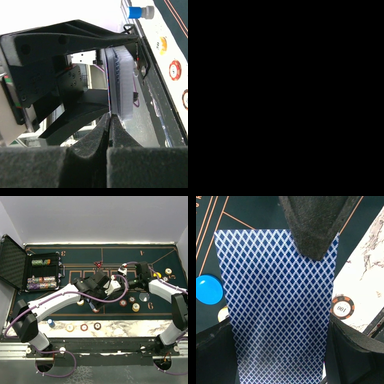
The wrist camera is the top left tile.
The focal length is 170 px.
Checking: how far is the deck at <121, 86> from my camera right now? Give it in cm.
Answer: 14 cm or so.
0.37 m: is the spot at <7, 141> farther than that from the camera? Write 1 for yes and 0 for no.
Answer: 0
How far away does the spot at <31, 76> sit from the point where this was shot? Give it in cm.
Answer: Looks like 16 cm.
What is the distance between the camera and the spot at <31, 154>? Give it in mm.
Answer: I'd estimate 35 mm.
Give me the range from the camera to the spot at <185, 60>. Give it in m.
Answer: It's 0.29 m away.
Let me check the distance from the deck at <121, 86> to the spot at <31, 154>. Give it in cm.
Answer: My estimate is 12 cm.
